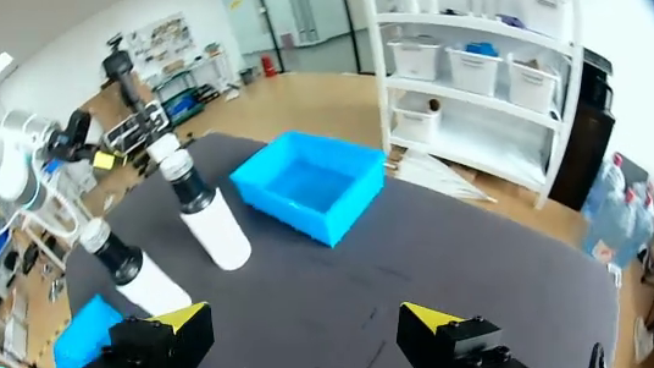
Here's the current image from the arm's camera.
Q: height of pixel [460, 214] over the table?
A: It's 0.0 centimeters up.
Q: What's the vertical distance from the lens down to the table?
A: The camera is at 31.1 centimeters.
